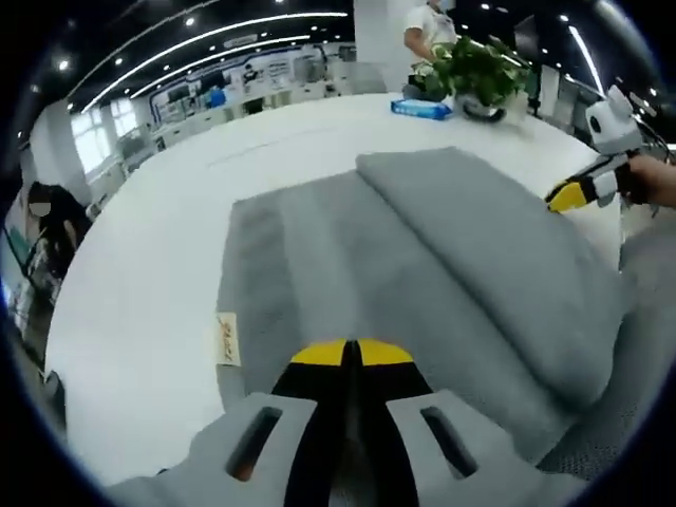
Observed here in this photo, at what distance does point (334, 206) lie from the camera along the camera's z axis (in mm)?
221

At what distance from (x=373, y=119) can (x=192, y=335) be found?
557 millimetres

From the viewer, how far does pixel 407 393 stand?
61mm

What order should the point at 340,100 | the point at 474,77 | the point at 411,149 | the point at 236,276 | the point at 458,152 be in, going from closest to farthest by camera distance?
1. the point at 236,276
2. the point at 458,152
3. the point at 411,149
4. the point at 474,77
5. the point at 340,100

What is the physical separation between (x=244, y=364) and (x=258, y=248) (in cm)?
10.2

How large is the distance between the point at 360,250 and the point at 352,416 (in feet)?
0.390

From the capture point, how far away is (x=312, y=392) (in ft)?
0.210

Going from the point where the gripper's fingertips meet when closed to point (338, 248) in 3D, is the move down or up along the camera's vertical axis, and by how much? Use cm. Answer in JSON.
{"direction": "up", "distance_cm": 4.9}

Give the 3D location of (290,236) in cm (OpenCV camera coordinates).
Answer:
(-4.9, -1.0, 19.4)

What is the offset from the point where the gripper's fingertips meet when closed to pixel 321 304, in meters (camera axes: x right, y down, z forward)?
(-0.014, -0.013, 0.019)

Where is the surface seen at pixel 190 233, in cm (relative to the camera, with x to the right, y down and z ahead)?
(-18.0, -1.5, 21.3)

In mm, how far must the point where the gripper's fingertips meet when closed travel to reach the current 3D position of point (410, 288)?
55

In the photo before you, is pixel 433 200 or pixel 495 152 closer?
pixel 433 200

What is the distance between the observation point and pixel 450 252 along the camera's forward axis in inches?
6.04

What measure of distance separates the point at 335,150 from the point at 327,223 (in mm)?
190

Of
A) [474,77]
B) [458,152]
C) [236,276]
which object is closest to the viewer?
[236,276]

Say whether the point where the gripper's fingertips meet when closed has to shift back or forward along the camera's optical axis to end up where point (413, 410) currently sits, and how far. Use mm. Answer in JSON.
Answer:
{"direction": "back", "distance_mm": 72}

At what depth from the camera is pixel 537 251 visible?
14.0 centimetres

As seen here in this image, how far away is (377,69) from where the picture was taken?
1.877 metres

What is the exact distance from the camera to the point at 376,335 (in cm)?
12.4

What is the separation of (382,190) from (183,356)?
234 millimetres

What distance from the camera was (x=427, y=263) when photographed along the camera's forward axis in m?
0.160

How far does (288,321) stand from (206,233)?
0.151 metres

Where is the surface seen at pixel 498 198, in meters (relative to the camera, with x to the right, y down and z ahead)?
(0.163, -0.053, 0.198)

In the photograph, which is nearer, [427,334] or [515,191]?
[427,334]

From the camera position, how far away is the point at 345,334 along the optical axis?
0.415ft

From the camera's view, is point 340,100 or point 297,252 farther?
point 340,100
